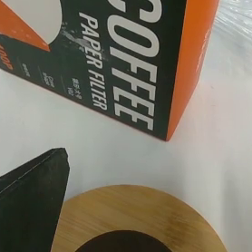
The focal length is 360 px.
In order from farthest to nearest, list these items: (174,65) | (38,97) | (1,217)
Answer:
(38,97) > (174,65) > (1,217)

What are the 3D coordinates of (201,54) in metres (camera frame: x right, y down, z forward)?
(0.041, -0.038, 0.187)

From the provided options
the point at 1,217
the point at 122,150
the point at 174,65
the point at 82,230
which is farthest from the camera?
the point at 122,150

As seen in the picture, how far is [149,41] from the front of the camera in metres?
0.16

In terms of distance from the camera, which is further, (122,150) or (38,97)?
(38,97)

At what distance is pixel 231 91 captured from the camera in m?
0.25

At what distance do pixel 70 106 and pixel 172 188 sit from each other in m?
0.09

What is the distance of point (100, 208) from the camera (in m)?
0.20

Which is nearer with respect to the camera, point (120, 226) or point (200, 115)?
point (120, 226)

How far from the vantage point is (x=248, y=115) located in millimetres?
236

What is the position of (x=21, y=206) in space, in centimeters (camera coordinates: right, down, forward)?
(-3.1, 2.4, 11.0)

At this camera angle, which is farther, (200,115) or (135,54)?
(200,115)

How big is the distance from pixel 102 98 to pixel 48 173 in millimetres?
99

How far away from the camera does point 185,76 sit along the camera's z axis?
181mm

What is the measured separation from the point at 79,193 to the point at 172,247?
6.4 cm

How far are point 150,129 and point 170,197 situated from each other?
0.05m

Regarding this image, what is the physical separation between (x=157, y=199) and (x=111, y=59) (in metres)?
0.08

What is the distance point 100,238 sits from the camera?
0.19 meters

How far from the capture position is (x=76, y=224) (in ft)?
0.65

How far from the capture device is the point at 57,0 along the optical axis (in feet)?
0.55

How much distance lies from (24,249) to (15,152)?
12.8 centimetres

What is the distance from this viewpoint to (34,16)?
18.9 centimetres

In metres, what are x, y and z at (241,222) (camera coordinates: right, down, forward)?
(0.068, 0.057, 0.204)
